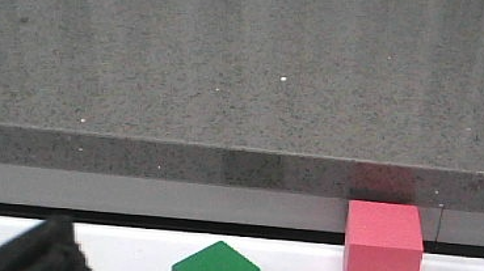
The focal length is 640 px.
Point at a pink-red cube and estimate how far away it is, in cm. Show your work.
Position in the image: (382, 255)
Opposite edges: (345, 249), (421, 256)
Size in pixels = √((421 - 345)² + (256 - 249)²) = 76 px
Real size ≈ 6.0 cm
Distance = focal length · real size / size in pixels = 640 · 6.0 / 76 = 50.5 cm
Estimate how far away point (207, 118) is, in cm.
58.8
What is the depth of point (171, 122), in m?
0.574
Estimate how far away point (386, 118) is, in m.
0.622
